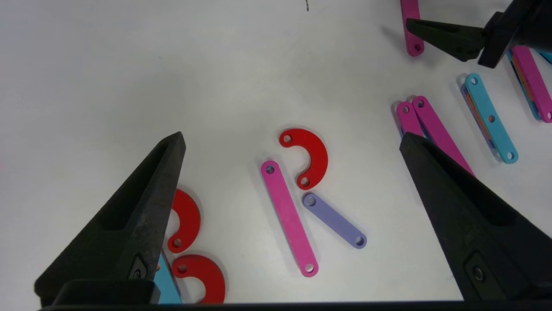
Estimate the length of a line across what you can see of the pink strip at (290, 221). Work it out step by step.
Actual size ≈ 13.1 cm
Endpoints: (266, 161), (312, 276)
Size in the image = √((312 − 266)² + (276 − 161)²) = 124 px
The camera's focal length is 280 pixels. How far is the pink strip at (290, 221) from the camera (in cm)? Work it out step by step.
Distance = focal length × actual size ÷ size in the image = 280 × 13.1 ÷ 124 = 29.6 cm
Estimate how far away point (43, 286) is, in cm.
6.0
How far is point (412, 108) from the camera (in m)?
0.32
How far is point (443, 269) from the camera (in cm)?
32.6
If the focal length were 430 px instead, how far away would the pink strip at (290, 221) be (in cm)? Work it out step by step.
Distance = focal length × actual size ÷ size in the image = 430 × 13.1 ÷ 124 = 45.4 cm
